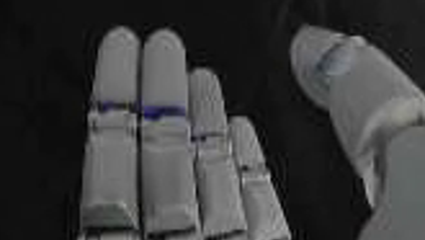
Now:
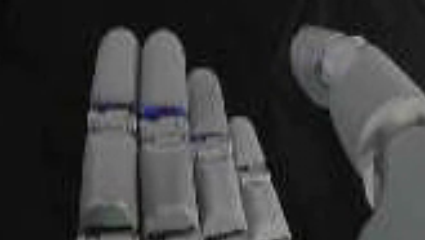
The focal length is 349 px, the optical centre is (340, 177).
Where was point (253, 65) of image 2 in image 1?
[248, 40]
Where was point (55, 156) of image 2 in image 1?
[41, 128]
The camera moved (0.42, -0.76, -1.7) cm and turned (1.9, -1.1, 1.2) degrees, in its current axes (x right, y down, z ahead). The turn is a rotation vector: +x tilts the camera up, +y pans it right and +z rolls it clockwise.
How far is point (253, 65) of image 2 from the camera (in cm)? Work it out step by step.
In image 1: (248, 40)
Lens distortion: too large to triangulate
Depth ≈ 58.5 cm
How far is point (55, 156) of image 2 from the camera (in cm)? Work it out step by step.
In image 1: (41, 128)
Lens distortion: too large to triangulate
Depth ≈ 37.3 cm
